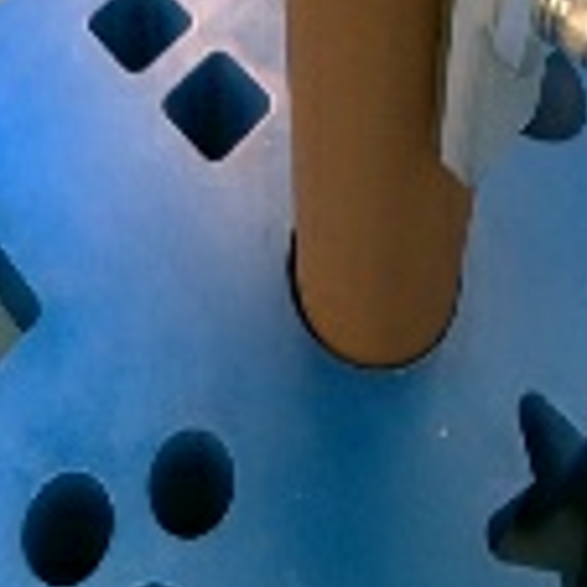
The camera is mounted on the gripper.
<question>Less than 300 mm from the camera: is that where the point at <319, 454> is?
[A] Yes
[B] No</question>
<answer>A</answer>
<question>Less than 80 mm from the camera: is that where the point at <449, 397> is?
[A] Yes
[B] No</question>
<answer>B</answer>
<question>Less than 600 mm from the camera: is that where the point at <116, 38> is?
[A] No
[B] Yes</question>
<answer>B</answer>
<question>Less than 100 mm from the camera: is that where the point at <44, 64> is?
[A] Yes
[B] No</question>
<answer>B</answer>
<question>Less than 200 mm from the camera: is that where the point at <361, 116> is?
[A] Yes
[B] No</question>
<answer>A</answer>
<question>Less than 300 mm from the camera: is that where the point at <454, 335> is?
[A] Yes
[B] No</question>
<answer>A</answer>
